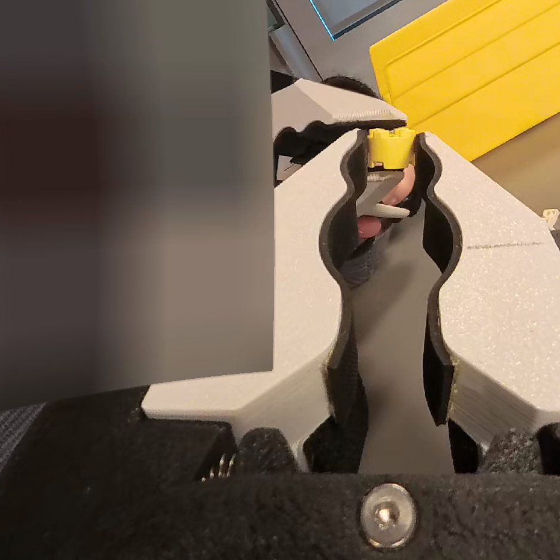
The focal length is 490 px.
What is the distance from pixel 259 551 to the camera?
2.19 inches

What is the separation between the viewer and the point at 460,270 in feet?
0.269

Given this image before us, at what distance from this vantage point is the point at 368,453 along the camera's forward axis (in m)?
0.203

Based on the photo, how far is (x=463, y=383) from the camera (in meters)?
0.070

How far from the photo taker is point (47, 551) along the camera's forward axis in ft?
0.213

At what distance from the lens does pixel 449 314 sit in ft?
0.249

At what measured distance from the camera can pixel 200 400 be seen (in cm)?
7.4

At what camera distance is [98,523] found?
66mm
